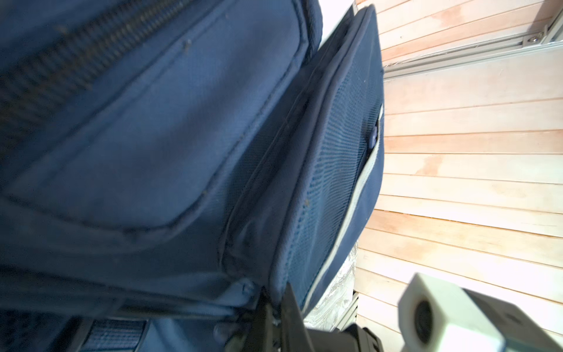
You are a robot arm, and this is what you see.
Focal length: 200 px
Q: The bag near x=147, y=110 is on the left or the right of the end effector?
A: Left
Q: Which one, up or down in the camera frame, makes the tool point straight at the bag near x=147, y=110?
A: Up
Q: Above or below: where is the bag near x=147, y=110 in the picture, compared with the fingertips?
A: Above
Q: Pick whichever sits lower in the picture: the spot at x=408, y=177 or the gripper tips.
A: The gripper tips
